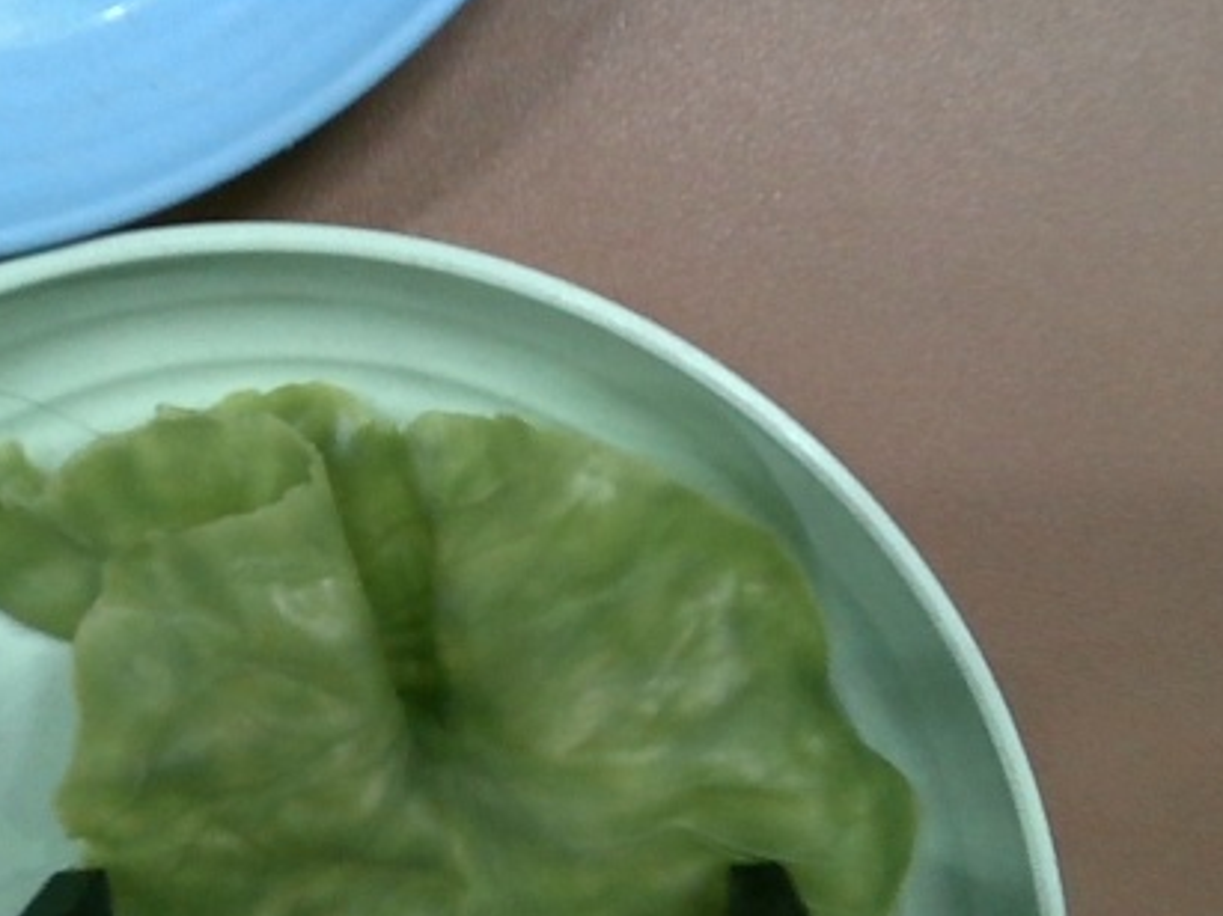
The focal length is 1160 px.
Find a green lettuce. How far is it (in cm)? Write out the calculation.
Position in the image: (447, 697)
Edge pixels: (114, 883), (789, 556)
Apparent size = sqrt((789 - 114)**2 + (883 - 556)**2) = 750 px
True size ~ 9.6 cm
Depth = focal length * true size / apparent size = 1160 * 9.6 / 750 = 14.8 cm
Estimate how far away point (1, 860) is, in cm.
16.7
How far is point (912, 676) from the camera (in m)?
0.159
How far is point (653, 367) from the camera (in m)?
0.154
